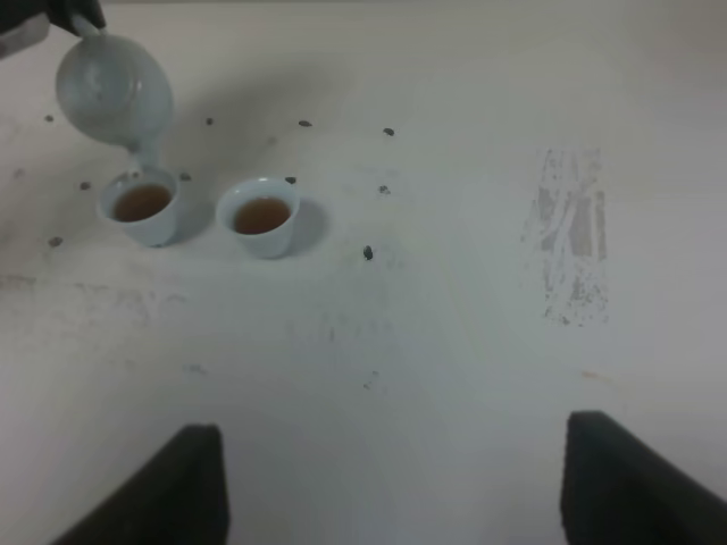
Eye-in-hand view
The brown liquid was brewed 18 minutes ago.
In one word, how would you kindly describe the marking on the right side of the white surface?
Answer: Scuffed
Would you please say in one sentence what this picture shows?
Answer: A pale pot is tipped over one of two small white cups of brown liquid on a marked white surface.
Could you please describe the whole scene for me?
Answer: A pale, rounded pot held by a dark gripper at the upper left is tilted over one of two small white cups, each holding a brown liquid. They are on a whitish surface with scattered small dark spots and a worn, scuffed patch toward the right. Two blurry dark gripper fingers show at the bottom edge.
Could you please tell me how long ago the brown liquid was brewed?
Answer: 18 minutes ago
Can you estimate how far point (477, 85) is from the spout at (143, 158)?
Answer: 28.4cm
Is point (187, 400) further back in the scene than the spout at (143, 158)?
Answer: Nope
